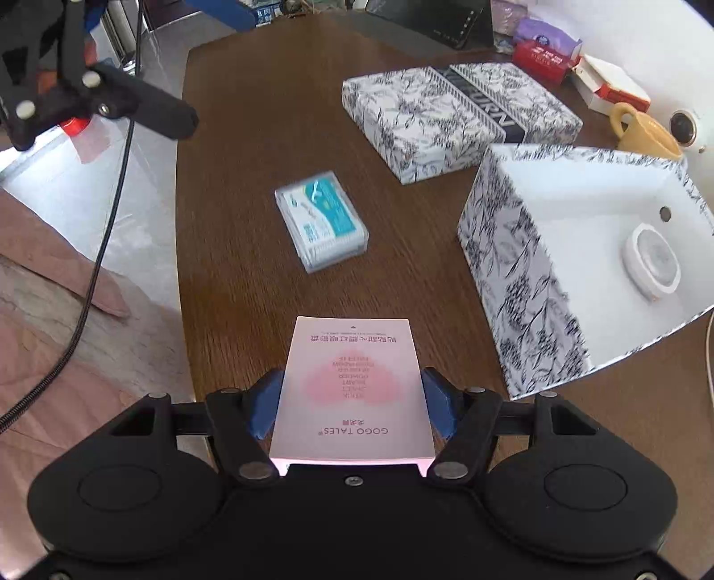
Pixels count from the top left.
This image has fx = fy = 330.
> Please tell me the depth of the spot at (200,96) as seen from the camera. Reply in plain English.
The depth of the spot at (200,96) is 422 millimetres.
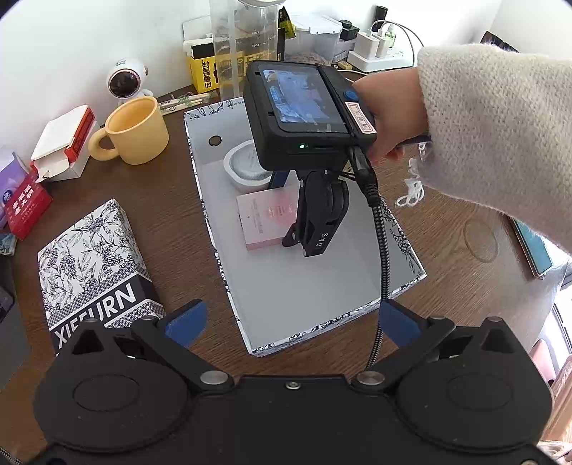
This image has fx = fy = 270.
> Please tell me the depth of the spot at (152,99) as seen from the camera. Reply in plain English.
The depth of the spot at (152,99) is 347 millimetres.
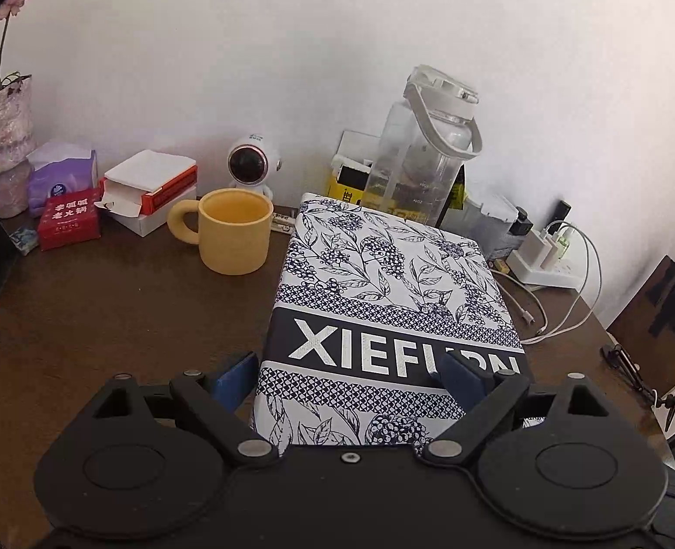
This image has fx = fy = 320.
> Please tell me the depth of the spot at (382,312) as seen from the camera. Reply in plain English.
The depth of the spot at (382,312) is 155 millimetres.
